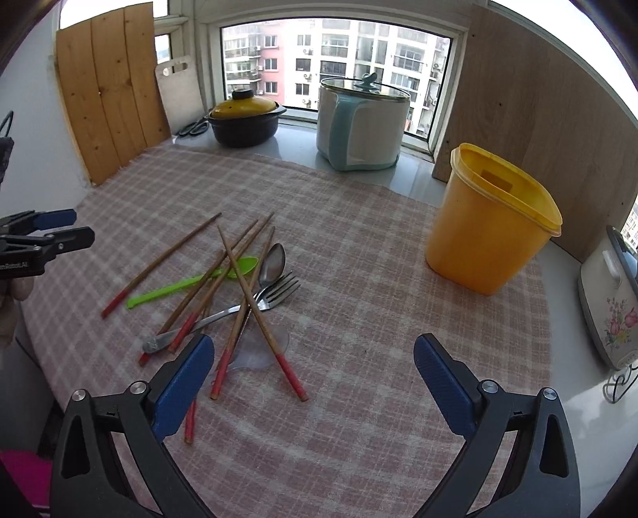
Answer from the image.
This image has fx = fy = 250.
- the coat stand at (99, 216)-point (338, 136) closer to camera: Not in view
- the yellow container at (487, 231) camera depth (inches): 7.8
